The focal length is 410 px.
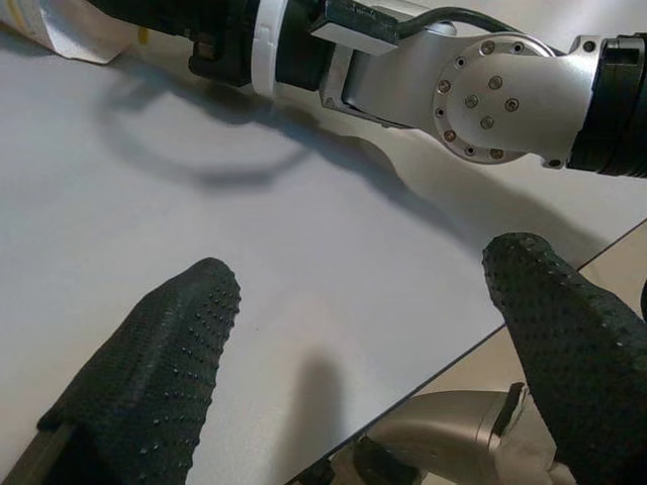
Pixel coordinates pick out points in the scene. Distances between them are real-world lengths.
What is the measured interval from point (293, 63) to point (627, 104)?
0.467 feet

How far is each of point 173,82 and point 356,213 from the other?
0.117m

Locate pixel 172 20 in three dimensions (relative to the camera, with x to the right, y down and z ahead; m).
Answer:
(-0.071, -0.103, 0.191)

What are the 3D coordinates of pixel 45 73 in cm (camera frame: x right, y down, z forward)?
(-13.9, -8.3, 20.3)

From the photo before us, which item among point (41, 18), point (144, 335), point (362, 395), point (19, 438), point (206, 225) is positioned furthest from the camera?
point (41, 18)

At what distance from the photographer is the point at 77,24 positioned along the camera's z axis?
212mm

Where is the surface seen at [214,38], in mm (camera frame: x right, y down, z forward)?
(-52, -95, 192)

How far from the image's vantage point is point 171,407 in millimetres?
66

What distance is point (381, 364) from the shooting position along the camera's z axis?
6.07 inches

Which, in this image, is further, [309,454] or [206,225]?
[206,225]

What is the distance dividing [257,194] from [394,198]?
0.225ft

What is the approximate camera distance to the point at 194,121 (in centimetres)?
20.2

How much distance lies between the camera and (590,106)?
0.160 meters

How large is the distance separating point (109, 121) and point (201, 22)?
63 millimetres

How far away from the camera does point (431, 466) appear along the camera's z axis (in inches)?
17.89

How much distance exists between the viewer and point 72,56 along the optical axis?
0.220 metres

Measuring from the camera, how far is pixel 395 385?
151 millimetres

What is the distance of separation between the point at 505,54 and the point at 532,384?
13.7 cm

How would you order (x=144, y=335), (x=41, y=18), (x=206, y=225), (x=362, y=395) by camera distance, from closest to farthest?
(x=144, y=335)
(x=362, y=395)
(x=206, y=225)
(x=41, y=18)

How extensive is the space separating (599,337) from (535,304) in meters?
0.017

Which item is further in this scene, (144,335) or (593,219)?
(593,219)

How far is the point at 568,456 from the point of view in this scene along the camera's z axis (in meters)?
0.066

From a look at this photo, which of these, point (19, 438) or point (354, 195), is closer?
point (19, 438)
